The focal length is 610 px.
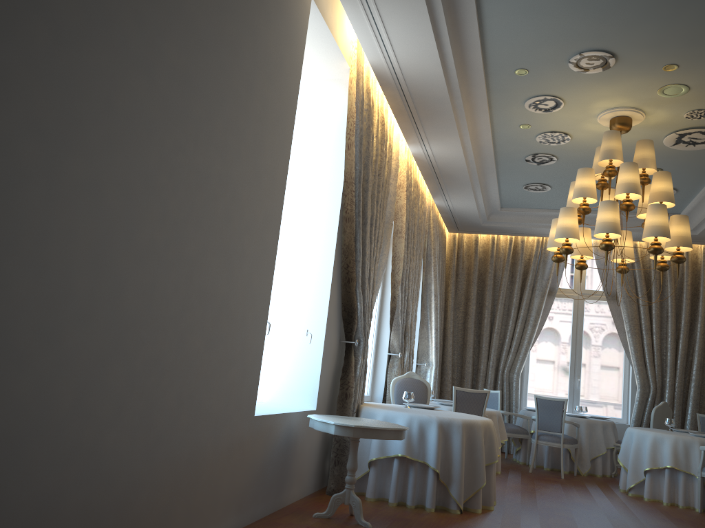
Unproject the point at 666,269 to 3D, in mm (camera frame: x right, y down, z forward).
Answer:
(3446, 64, 6709)

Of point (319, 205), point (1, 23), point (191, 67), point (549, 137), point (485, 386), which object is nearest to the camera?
point (1, 23)

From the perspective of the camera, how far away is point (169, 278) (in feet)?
10.5

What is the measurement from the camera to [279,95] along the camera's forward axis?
4398 millimetres

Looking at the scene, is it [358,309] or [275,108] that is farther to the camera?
[358,309]

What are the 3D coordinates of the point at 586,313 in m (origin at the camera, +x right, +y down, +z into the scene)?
(6.78, 1.42, 17.66)

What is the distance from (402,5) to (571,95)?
2.59 metres

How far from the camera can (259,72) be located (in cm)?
406

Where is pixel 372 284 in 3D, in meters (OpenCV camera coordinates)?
(0.21, 0.22, 6.52)

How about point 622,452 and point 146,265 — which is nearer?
point 146,265

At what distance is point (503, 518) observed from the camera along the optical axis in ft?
18.2

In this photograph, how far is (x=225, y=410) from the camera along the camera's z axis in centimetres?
390

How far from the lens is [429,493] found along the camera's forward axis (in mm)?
5503

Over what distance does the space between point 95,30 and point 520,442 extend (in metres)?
9.10

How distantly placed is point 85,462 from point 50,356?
1.81ft

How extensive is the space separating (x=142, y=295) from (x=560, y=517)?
4.78m

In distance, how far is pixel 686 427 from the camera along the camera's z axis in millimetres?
10332

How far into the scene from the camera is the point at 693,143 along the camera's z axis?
24.1 feet

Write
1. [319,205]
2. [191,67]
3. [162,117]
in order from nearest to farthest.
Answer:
[162,117] → [191,67] → [319,205]

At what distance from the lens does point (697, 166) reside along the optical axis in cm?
806

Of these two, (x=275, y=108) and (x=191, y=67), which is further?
(x=275, y=108)

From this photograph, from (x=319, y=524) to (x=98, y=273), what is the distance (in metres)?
2.83

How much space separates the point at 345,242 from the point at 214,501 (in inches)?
113
